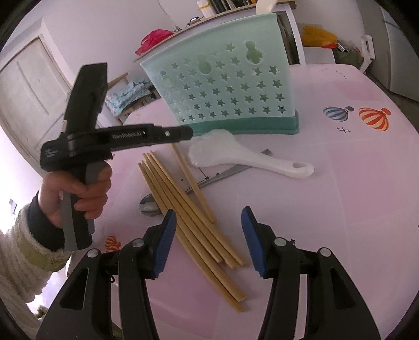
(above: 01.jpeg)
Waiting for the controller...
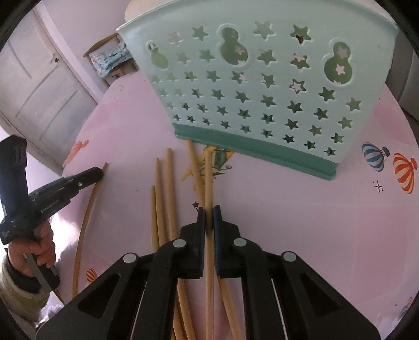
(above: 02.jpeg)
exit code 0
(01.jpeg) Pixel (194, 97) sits 19.5 cm from the camera.
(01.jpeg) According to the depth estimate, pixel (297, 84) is 24.7 cm from the camera.
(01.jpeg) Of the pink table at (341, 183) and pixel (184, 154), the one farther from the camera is pixel (184, 154).
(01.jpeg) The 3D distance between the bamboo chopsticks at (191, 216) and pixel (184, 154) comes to 10.6 cm.
